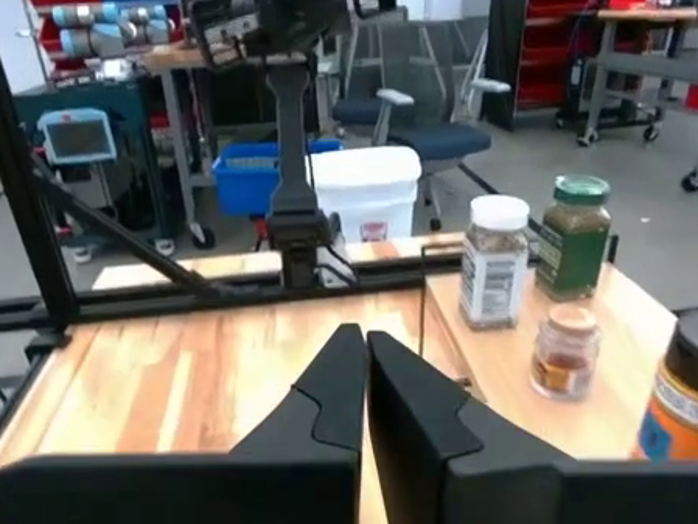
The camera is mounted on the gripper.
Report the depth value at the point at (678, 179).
339 centimetres

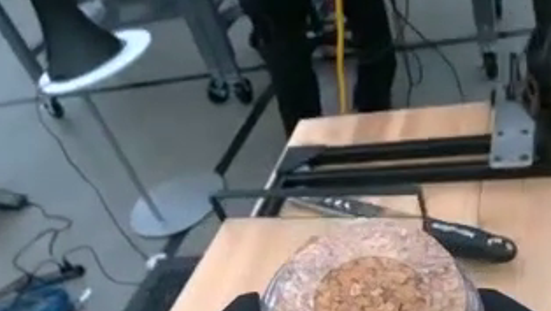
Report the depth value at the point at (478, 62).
240 centimetres

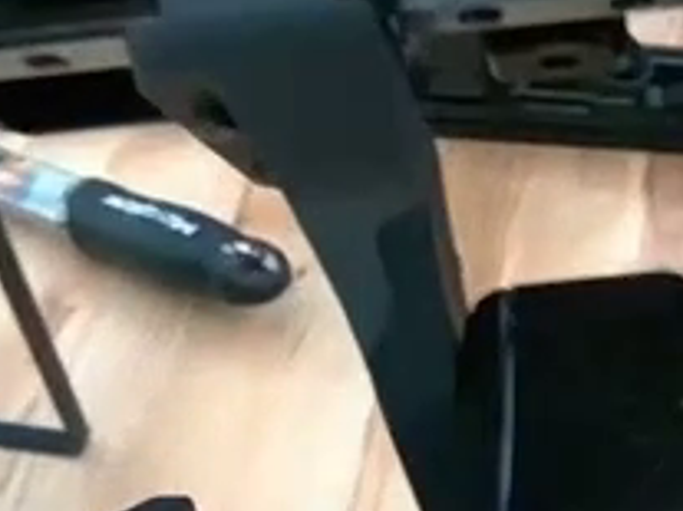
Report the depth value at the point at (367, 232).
13 centimetres

